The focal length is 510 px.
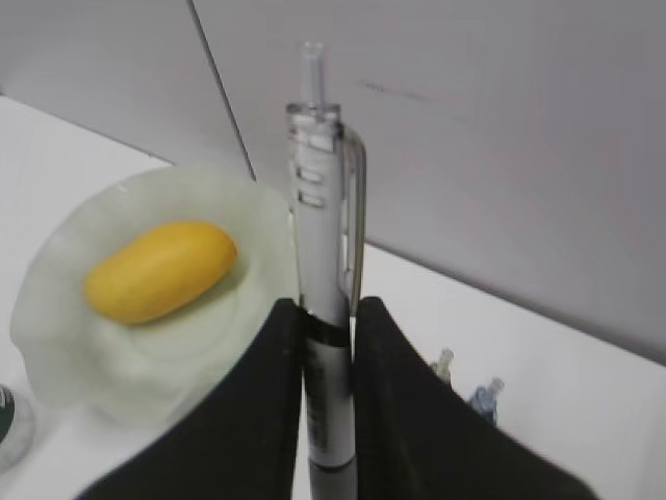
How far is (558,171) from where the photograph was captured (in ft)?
0.888

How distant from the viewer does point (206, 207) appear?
44.0 centimetres

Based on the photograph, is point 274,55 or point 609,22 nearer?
point 609,22

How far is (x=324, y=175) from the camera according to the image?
0.343 ft

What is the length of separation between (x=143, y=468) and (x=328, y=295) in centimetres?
5.9

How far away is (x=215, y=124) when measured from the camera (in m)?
0.402

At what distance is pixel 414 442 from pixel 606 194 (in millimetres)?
244

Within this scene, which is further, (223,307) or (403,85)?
(223,307)

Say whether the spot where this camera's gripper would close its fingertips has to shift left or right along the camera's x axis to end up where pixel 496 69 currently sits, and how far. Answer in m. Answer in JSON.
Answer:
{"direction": "right", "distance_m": 0.077}

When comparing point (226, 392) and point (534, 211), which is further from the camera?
point (534, 211)

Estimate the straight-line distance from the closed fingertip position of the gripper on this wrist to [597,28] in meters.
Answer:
0.172

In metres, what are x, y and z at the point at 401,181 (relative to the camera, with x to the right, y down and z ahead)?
(0.045, -0.033, 0.344)

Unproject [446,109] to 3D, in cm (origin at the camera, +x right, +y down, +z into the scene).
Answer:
(6.0, -6.5, 27.5)

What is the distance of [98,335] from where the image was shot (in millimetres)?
400

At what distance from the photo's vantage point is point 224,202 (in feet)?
1.422

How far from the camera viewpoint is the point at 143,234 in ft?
1.331

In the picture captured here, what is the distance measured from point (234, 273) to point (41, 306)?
0.146m

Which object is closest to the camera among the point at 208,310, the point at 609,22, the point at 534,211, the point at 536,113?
the point at 609,22

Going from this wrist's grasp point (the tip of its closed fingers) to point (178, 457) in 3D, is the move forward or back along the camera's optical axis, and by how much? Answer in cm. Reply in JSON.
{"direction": "back", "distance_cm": 5.8}

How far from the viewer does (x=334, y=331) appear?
0.382 feet

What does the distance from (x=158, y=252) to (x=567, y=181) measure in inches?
11.11

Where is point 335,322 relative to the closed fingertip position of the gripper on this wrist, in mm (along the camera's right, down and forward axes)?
(1, -5, -5)

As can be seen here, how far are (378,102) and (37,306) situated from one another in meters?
0.300

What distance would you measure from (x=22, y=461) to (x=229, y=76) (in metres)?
0.304

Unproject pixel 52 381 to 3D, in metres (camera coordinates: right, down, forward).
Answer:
(-0.195, 0.104, 0.355)

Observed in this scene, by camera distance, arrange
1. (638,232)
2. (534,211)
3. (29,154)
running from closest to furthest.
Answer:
(638,232) < (534,211) < (29,154)

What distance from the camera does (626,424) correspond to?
0.332 m
